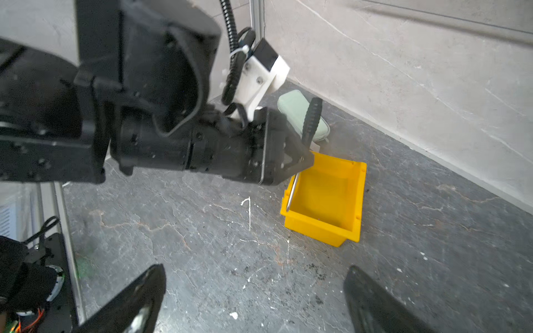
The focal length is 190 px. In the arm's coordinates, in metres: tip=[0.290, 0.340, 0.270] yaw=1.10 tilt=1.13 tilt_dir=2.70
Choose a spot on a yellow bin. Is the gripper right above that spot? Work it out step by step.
Yellow bin: pixel (330, 214)
Going straight down, the gripper lands at: (263, 305)
Gap right in the picture ≈ 0.136 m
Gap up in the picture ≈ 0.138 m
Picture right, in the arm's axes = (cos(yaw), sin(yaw)) = (cos(1.10), sin(1.10)) = (0.454, 0.891)
Picture up, in the arm's axes = (-sin(yaw), cos(yaw)) = (-0.891, 0.454)
Move = gap right * picture right + gap up * picture up = 0.136 * (0.454, 0.891) + 0.138 * (-0.891, 0.454) = (-0.061, 0.184) m
New position = tip + move = (0.290, 0.340) + (-0.061, 0.184) = (0.229, 0.524) m
Length of the move = sqrt((-0.061)^2 + 0.184^2) = 0.194 m
Lined up (within 0.02 m)? 0.194 >= 0.02, so no
